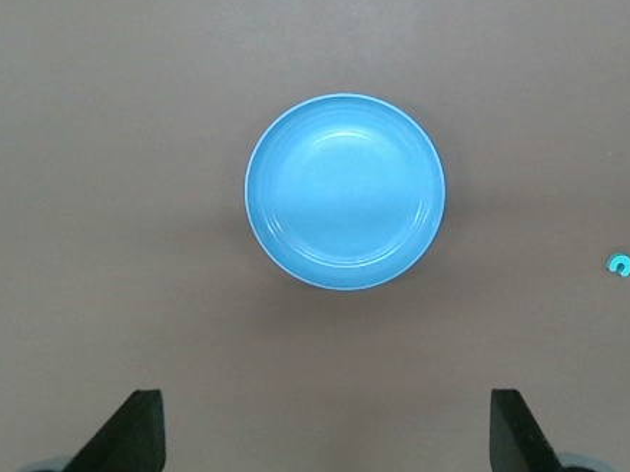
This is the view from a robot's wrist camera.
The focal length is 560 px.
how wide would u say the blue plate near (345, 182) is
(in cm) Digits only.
19.7
